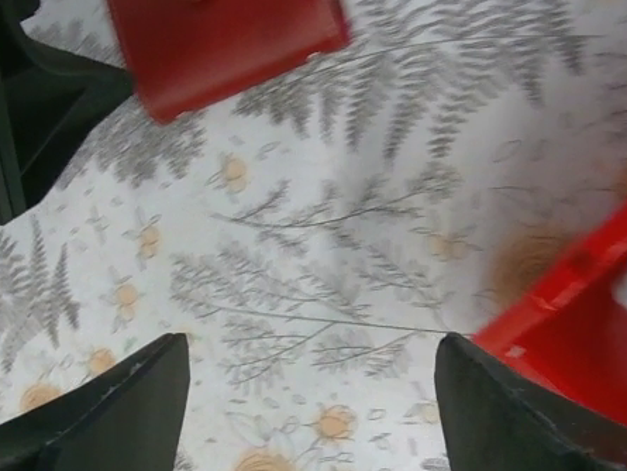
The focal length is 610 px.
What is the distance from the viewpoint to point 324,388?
293 millimetres

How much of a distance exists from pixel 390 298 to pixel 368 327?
1.8 cm

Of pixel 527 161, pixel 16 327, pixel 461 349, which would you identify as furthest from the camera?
pixel 16 327

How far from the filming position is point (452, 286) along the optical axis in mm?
269

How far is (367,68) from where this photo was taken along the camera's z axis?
279 millimetres

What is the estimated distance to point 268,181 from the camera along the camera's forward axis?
29.9 cm

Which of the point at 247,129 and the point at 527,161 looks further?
the point at 247,129

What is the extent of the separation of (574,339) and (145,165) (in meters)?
0.223

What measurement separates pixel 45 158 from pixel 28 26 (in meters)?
0.148

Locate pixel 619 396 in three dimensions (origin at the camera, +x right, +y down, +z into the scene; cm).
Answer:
(11.9, 6.3, 23.2)

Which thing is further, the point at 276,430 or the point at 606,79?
the point at 276,430

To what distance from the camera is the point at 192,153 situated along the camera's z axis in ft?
1.027

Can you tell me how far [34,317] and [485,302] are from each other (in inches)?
10.14

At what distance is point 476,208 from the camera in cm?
26.4

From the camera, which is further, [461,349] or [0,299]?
[0,299]

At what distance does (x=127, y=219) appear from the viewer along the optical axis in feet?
1.080

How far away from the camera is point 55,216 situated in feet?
1.137

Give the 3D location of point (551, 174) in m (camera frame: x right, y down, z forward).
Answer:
(0.098, -0.025, 0.253)

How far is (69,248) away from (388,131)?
19.2cm

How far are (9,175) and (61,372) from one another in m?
0.181

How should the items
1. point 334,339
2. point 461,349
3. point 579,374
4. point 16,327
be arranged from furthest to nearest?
point 16,327 > point 334,339 > point 579,374 > point 461,349

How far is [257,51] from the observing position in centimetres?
27.9

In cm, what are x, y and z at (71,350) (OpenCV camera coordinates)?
(-14.0, 6.6, 34.8)
